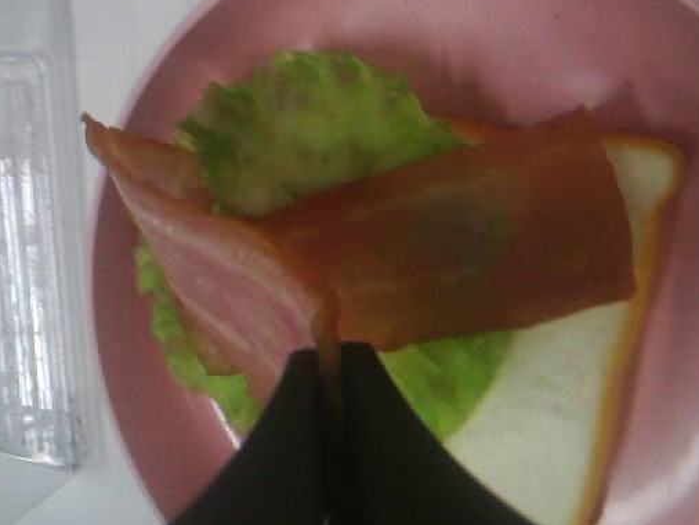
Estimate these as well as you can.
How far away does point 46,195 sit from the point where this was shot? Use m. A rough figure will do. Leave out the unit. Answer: 0.27
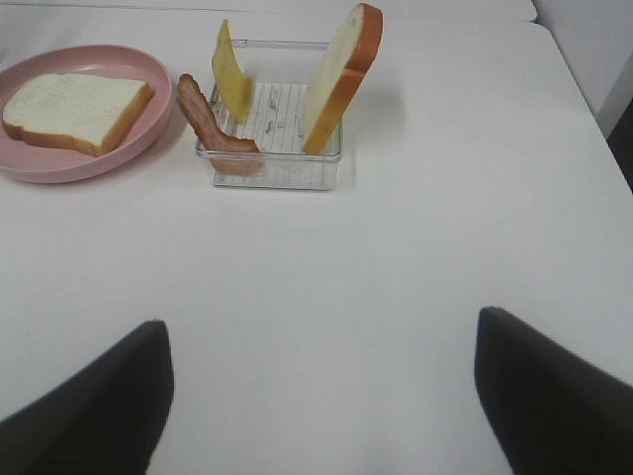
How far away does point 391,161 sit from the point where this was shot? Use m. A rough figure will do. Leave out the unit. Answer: 0.50
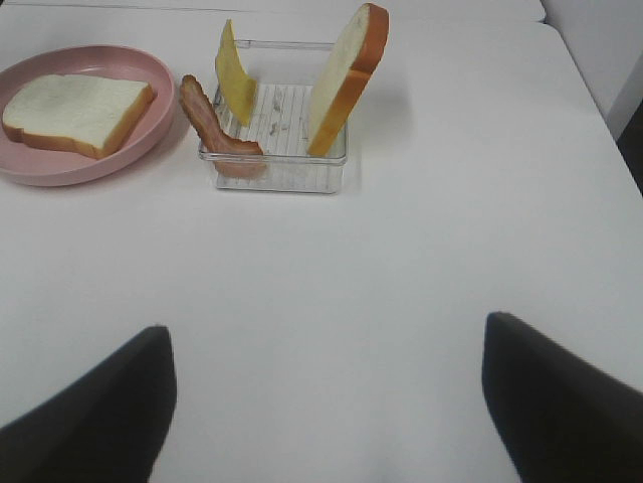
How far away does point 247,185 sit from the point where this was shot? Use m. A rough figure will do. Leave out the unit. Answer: 0.47
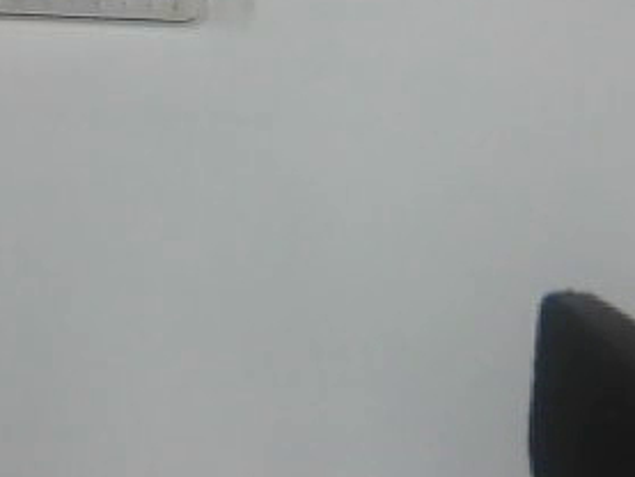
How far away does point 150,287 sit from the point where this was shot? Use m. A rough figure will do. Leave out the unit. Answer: 0.40
